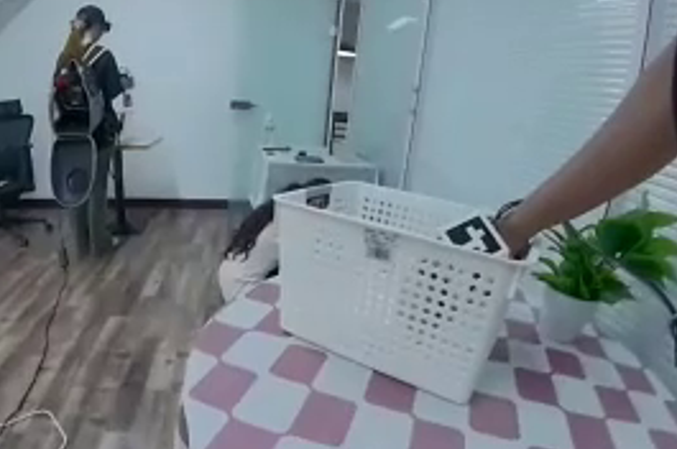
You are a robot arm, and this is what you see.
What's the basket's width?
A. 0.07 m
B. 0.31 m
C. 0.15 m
B. 0.31 m
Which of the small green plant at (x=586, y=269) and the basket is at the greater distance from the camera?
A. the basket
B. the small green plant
B. the small green plant
